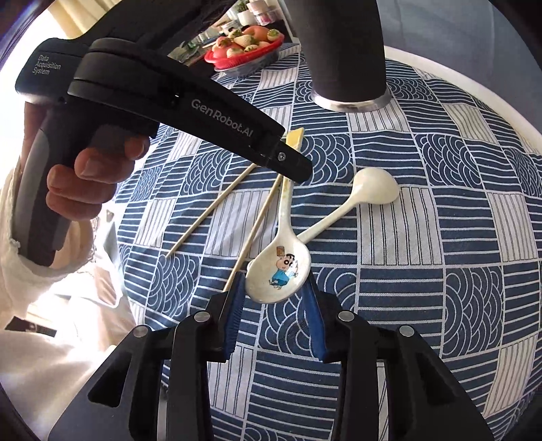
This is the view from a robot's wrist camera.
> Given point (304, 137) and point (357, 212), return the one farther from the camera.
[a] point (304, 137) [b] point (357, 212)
a
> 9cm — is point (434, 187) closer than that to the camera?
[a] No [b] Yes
a
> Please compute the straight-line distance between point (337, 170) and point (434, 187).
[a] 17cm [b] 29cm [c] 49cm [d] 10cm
d
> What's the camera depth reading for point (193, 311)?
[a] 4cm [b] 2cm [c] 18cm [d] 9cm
c
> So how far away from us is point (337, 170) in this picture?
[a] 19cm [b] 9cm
a
